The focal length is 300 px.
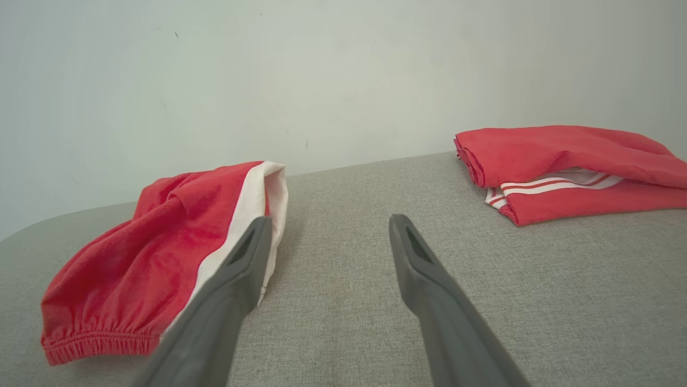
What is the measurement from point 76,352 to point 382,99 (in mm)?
549

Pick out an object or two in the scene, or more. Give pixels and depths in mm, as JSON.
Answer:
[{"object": "garment", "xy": [154, 260], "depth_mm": 199}]

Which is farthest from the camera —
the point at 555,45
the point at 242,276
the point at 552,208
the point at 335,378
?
the point at 555,45

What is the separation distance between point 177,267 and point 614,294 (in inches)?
11.62

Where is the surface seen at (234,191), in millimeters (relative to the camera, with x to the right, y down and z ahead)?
(-81, -2, 219)

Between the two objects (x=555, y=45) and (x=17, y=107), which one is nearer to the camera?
(x=555, y=45)

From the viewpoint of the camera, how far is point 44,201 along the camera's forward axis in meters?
0.723

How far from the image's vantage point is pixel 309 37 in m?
0.541

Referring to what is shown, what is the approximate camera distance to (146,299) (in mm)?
188

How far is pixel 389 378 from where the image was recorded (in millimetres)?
163

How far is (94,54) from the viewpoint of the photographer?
0.574 metres

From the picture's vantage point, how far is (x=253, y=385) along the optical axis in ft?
0.566

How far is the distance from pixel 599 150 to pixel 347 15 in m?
0.429

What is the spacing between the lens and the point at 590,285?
19.2 cm

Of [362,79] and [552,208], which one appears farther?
[362,79]

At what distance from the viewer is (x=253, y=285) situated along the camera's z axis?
0.084m

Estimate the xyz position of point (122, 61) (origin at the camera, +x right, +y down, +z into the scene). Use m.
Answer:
(-0.430, -0.258, 0.576)

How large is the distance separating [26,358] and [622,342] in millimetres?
431
